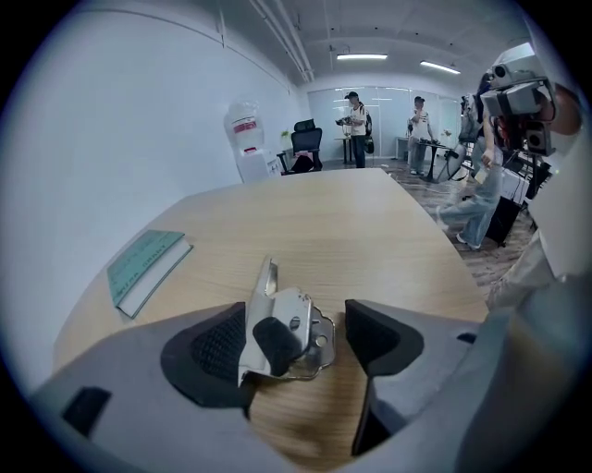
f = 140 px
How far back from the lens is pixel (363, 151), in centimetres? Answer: Maybe 243.2 centimetres.
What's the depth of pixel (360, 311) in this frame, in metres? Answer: Roughly 0.068 metres from the viewpoint.
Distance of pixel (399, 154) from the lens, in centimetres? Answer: Its depth is about 363.9 centimetres.
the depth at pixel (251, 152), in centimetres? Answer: Around 110.1 centimetres.
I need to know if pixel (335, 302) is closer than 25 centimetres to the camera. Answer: Yes
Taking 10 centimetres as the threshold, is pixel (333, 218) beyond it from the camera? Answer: Yes
